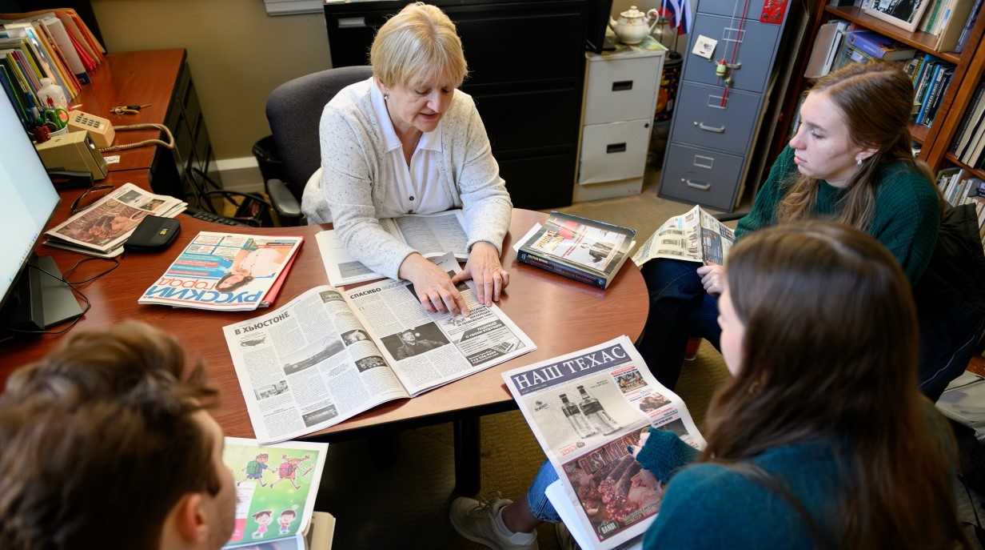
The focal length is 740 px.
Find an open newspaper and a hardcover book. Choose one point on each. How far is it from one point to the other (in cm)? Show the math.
Open newspaper: at (359, 354), depth ≈ 137.9 cm
Hardcover book: at (578, 248), depth ≈ 165.2 cm
Difference across the image ≈ 48.9 cm
Depth difference = 165.2 − 137.9 = 27.3 cm
Total distance = √(difference across the image² + depth difference²) = √(48.9² + 27.3²) = 56.0 cm
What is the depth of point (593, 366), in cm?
141.3
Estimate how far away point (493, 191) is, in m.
1.830
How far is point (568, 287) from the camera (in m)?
1.580
